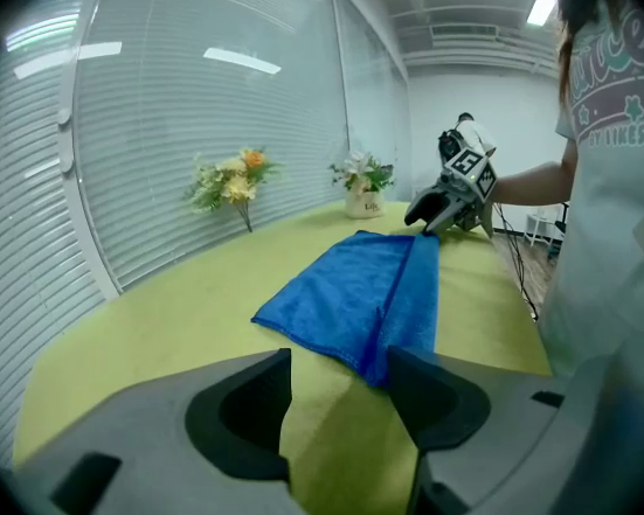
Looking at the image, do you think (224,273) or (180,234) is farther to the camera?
(180,234)

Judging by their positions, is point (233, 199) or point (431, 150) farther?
point (431, 150)

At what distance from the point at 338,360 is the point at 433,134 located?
3243 millimetres

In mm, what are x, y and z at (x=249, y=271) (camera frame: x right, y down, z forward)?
(-121, 23, 286)

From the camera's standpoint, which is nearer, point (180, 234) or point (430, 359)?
point (430, 359)

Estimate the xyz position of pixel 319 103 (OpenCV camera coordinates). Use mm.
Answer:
(-24, -695, 655)

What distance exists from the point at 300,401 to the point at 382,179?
526 mm

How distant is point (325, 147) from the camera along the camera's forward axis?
2.463ft

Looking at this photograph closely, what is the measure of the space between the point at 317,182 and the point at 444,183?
1.816ft

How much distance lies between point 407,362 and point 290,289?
15.6 cm

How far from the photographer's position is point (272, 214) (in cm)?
59.5

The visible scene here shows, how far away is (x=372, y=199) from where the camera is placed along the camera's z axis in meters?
0.483

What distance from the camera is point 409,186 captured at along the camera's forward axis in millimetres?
2424

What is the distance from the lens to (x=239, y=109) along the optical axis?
408 millimetres

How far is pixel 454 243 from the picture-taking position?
0.944 ft

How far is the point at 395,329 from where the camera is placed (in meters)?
0.132

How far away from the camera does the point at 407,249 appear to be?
0.864ft

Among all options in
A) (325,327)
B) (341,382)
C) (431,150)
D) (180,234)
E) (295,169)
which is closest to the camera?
(341,382)

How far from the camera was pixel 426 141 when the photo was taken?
2188 mm

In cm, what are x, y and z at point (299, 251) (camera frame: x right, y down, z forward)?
(-4.2, -1.1, 33.4)

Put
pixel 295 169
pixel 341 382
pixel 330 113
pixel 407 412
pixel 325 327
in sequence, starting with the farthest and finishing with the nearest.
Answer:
pixel 330 113 → pixel 295 169 → pixel 325 327 → pixel 341 382 → pixel 407 412

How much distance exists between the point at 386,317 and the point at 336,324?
1.77 inches

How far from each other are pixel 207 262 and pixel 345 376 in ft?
1.186
